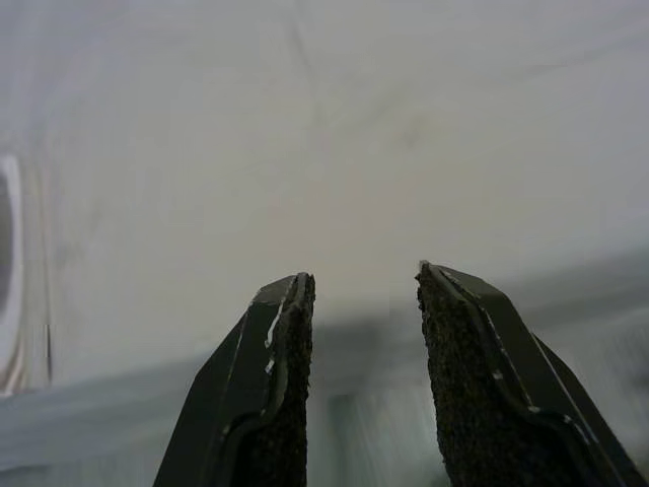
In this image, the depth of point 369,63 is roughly 11in.
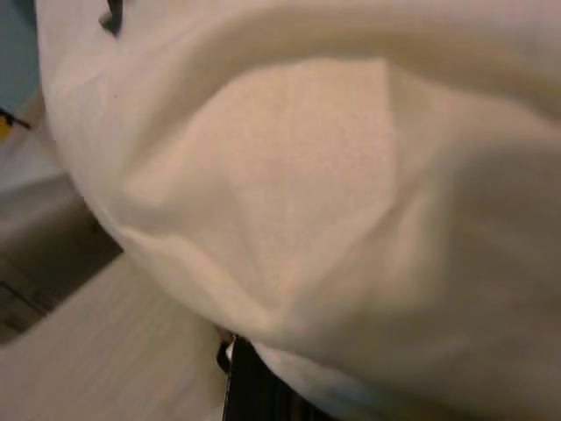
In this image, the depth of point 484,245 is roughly 2in.
